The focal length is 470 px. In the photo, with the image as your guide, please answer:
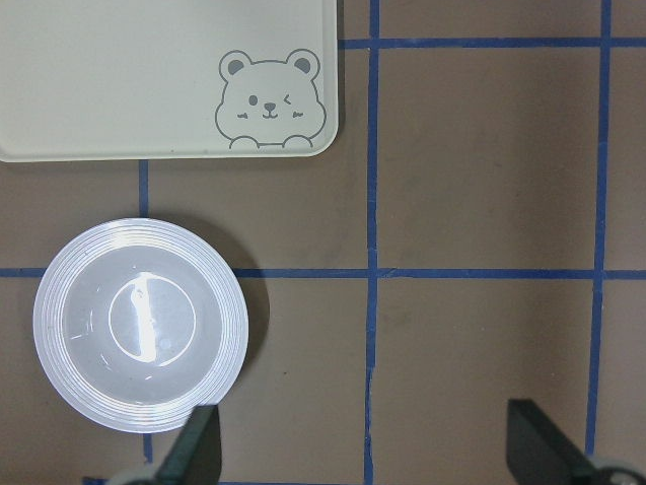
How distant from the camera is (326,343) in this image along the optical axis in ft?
1.669

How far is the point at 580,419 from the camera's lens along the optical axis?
0.503 m

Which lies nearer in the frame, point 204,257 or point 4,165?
point 204,257

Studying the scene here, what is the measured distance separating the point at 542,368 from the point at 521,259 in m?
0.120

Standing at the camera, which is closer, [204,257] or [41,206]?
[204,257]

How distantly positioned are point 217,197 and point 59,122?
186 mm

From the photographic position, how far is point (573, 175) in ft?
1.595

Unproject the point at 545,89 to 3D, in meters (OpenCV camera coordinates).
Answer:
(0.228, -0.157, 0.482)

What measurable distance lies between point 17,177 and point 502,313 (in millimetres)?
541

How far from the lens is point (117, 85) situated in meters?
0.496

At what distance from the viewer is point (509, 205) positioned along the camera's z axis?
1.611 feet

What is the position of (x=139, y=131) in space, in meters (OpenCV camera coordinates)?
(-0.194, -0.117, 0.499)

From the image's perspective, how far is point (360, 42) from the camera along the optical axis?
485mm

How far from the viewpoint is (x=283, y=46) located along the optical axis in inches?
19.15

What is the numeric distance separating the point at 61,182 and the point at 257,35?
0.262 m

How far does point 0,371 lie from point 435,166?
53.0 cm

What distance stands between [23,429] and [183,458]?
53.8cm

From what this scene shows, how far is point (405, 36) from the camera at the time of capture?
19.04 inches

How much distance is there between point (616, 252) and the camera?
49.0cm

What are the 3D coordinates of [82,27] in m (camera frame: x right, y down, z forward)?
(-0.251, -0.225, 0.493)
